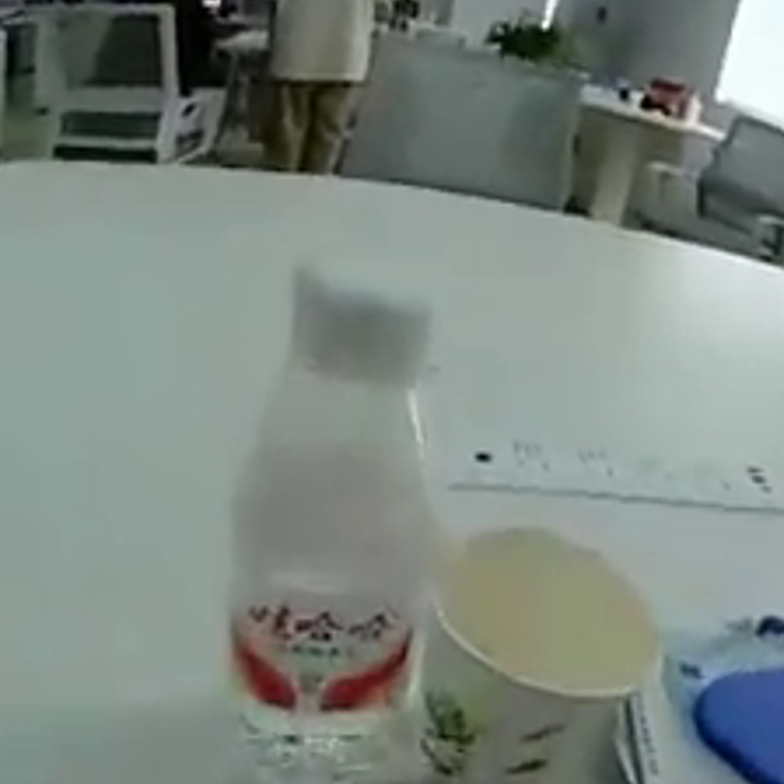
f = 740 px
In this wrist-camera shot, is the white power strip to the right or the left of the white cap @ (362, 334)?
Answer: Right.
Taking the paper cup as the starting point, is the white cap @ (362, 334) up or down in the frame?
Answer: Up.
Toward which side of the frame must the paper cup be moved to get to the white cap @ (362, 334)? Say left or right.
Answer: Left.
